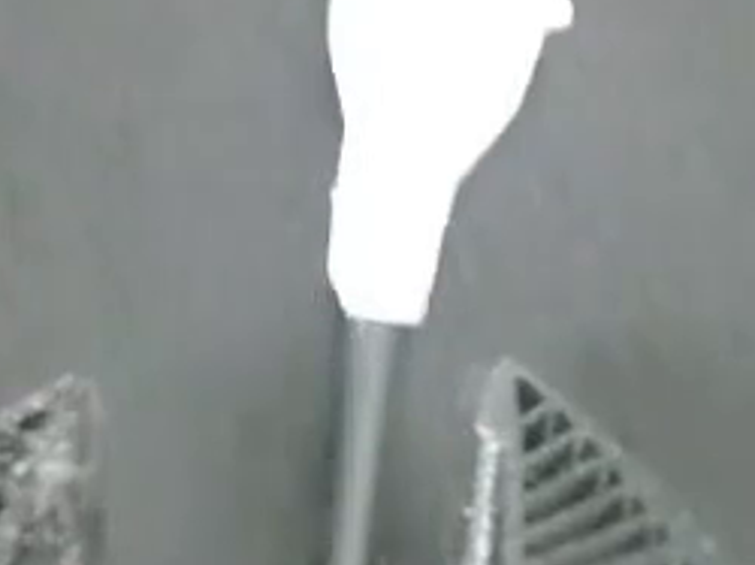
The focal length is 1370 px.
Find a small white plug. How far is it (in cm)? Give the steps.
Position in the image: (439, 22)
Opposite edges: (330, 58), (538, 52)
Size in pixels = √((538 - 330)² + (58 - 52)²) = 208 px
True size ≈ 2.3 cm
Distance = focal length × true size / size in pixels = 1370 × 2.3 / 208 = 15.1 cm
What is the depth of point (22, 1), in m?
0.15
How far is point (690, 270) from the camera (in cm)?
15.8
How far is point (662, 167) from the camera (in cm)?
15.6
